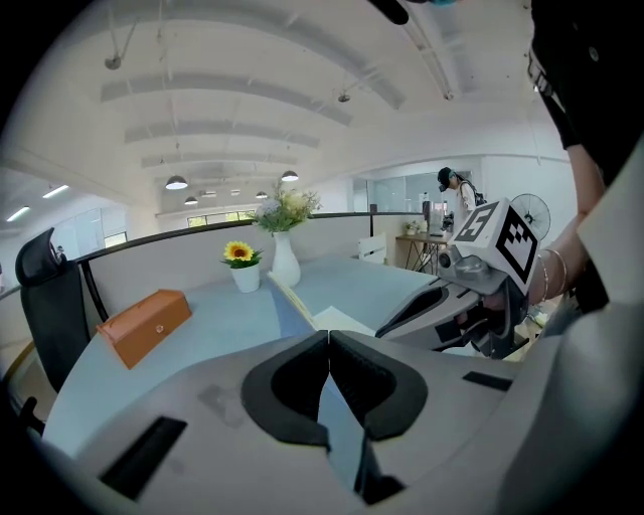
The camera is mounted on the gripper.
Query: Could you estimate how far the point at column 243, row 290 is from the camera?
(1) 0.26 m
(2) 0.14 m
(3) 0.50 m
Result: 3
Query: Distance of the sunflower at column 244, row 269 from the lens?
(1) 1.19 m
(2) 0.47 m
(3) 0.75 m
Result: 2
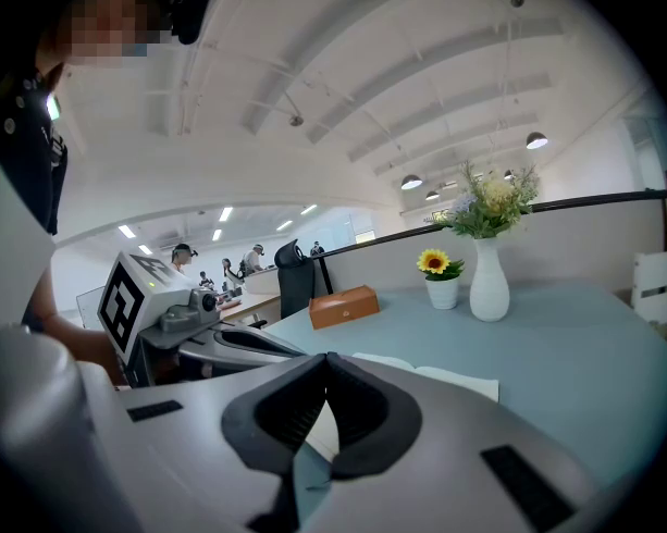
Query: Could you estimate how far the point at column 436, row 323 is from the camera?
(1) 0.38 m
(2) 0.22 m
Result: 1
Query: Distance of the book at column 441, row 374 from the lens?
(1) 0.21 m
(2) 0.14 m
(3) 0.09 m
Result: 1
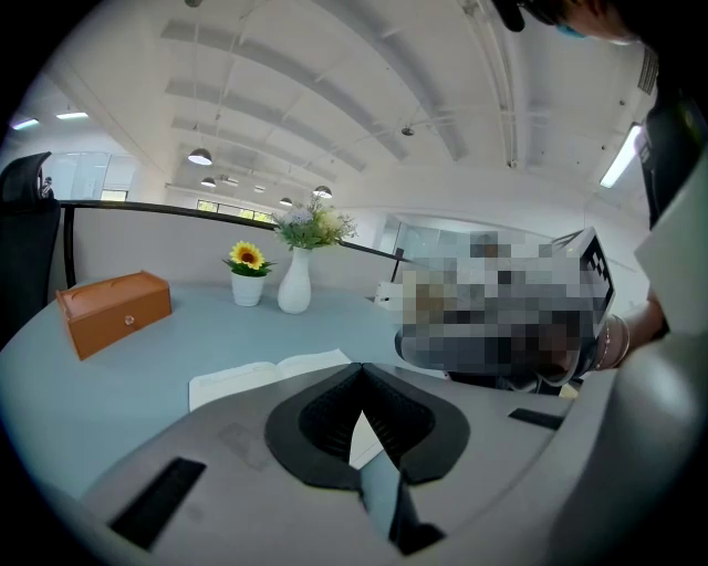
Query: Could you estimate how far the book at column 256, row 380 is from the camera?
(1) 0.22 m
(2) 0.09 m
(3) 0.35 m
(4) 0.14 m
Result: 1
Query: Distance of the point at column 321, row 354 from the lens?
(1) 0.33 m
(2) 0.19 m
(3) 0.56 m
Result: 1
